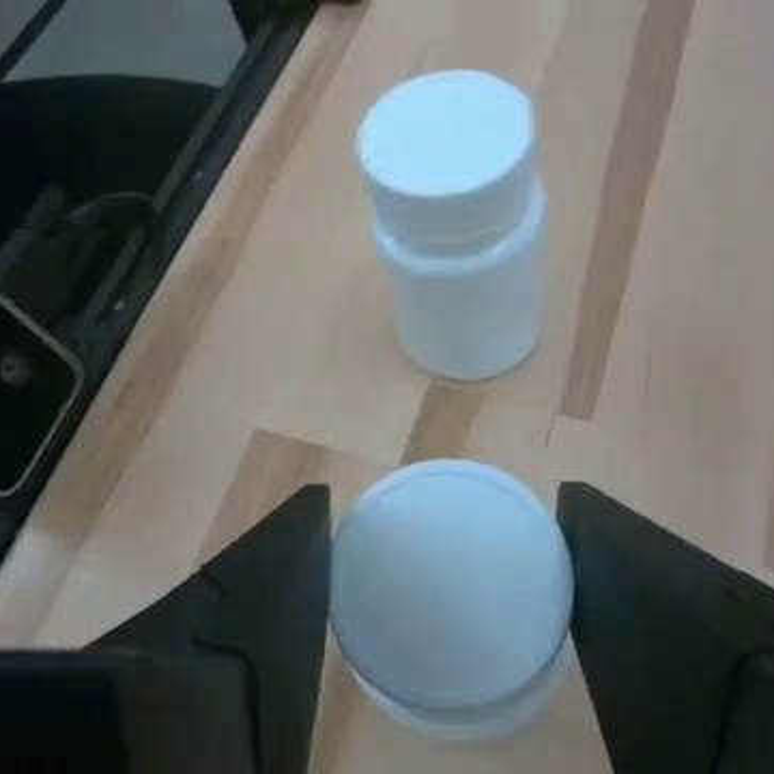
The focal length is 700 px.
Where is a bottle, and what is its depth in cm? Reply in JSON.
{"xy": [446, 132], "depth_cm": 13.8}
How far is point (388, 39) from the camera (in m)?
0.265
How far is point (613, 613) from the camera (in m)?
0.082
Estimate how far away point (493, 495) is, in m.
0.102
